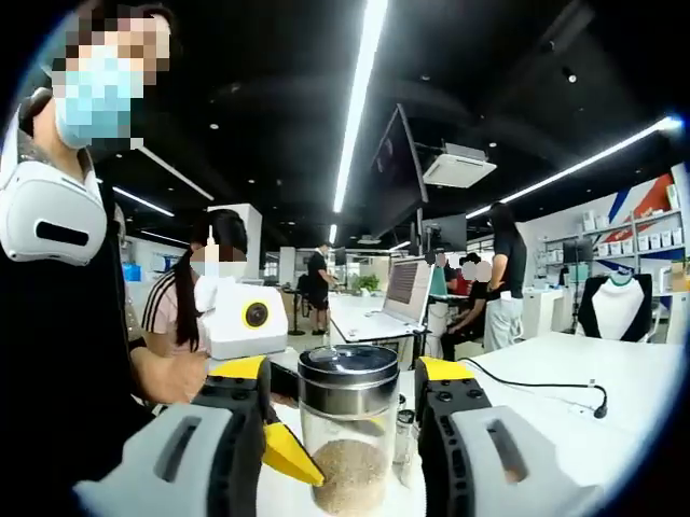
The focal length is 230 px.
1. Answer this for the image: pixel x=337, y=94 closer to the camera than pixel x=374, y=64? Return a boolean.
false
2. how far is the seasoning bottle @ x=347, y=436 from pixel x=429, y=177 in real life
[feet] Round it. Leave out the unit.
12
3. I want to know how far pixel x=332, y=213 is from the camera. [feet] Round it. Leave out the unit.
18
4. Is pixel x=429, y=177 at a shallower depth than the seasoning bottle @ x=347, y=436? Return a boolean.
false
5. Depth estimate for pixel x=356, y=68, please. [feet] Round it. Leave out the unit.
4
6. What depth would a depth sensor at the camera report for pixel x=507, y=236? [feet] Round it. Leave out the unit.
4
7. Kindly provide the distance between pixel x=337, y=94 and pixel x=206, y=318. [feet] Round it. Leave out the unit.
9
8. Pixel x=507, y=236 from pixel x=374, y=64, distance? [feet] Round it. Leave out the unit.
5
